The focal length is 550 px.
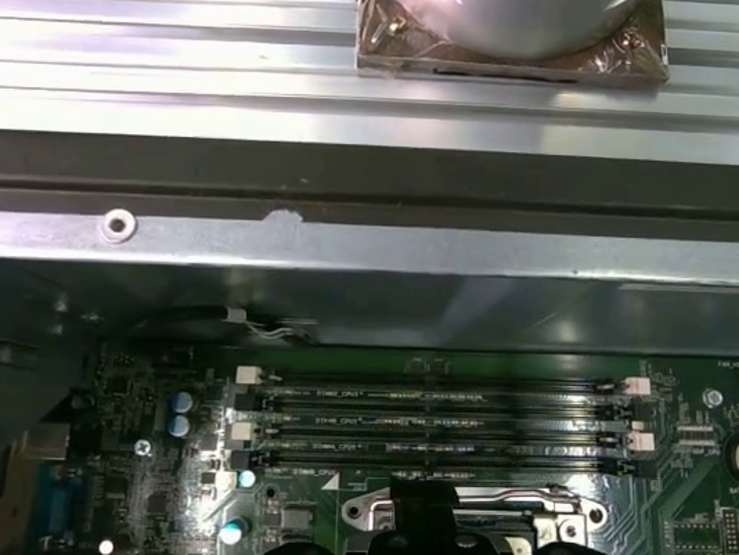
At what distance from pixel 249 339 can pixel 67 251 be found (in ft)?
0.450

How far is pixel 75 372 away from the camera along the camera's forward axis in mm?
175

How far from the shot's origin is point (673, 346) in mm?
202

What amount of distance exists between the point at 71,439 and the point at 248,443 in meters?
0.061

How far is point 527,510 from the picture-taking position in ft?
0.675

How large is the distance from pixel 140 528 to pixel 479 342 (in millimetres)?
147

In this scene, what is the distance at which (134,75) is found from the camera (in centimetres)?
27.4

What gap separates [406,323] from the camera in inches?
6.99

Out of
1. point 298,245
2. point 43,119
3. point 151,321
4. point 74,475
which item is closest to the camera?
point 298,245

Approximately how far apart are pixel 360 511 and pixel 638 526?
11.0cm

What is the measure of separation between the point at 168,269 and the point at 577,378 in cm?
18.4

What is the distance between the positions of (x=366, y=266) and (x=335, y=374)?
0.149m

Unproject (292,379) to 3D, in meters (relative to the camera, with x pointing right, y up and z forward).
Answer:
(-0.030, -0.041, 0.219)

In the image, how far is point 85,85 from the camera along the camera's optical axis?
10.70 inches

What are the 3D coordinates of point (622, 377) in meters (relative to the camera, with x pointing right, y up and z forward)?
(0.105, -0.041, 0.221)

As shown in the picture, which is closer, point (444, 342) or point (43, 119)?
point (444, 342)

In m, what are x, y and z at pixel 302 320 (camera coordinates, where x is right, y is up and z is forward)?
(-0.022, -0.015, 0.186)

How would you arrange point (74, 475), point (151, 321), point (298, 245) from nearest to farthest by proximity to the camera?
point (298, 245), point (151, 321), point (74, 475)

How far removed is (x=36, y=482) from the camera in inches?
7.80

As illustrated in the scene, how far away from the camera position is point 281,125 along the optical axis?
0.268m

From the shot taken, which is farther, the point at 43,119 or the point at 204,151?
the point at 43,119

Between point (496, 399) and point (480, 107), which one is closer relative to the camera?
point (496, 399)

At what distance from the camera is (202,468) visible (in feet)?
0.696
